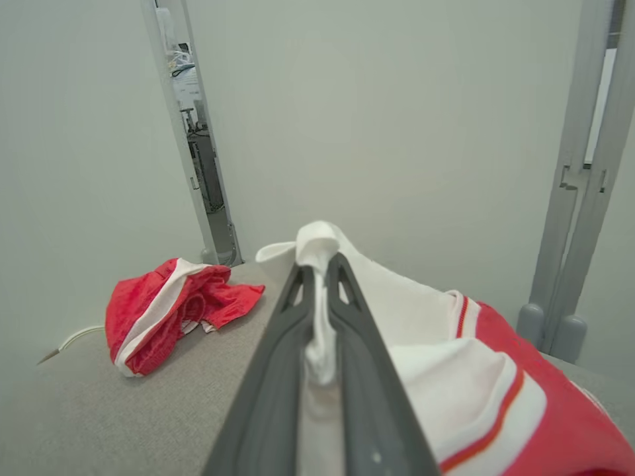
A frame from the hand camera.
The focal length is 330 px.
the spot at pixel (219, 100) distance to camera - 1.017 meters.
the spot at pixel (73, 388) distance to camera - 0.367 meters.
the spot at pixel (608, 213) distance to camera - 0.491 meters.
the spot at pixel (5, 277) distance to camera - 0.658 meters.
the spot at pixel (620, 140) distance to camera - 0.453 meters.
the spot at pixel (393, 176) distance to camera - 0.713 meters.
